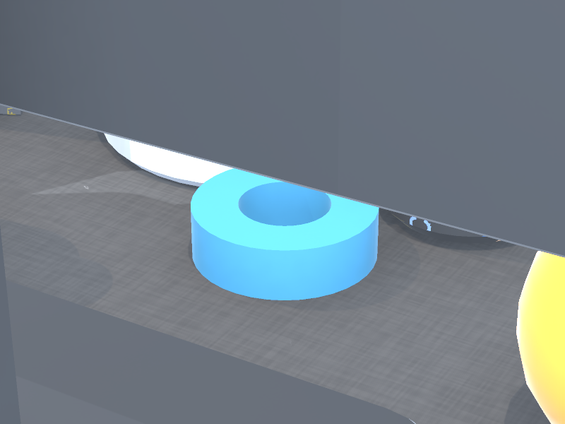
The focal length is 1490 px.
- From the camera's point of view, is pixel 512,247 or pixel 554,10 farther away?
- pixel 512,247
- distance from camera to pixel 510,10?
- about 10.0 inches
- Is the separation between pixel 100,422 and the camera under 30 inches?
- yes
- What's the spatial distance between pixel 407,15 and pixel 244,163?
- about 2.0 inches
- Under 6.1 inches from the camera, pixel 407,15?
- no
